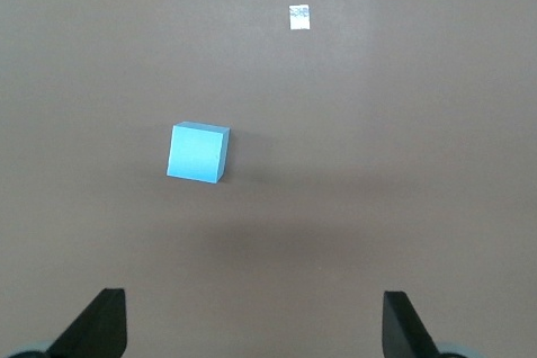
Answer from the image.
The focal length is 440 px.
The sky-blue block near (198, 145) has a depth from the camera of 51.5 cm.
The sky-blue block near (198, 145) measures 6.6 cm across.
